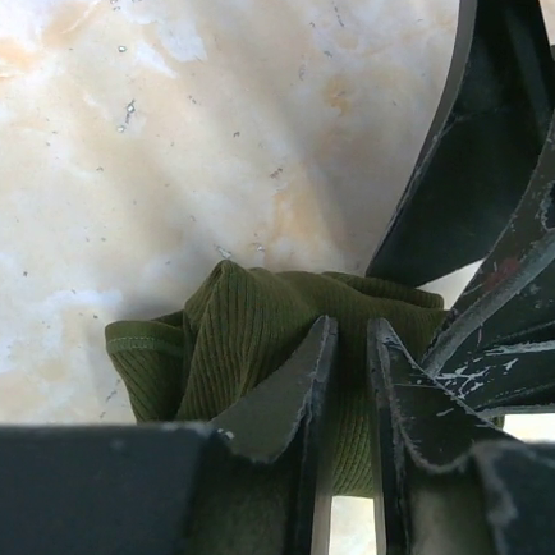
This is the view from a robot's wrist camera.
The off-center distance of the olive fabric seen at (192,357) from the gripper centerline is 4.2 cm to the left.
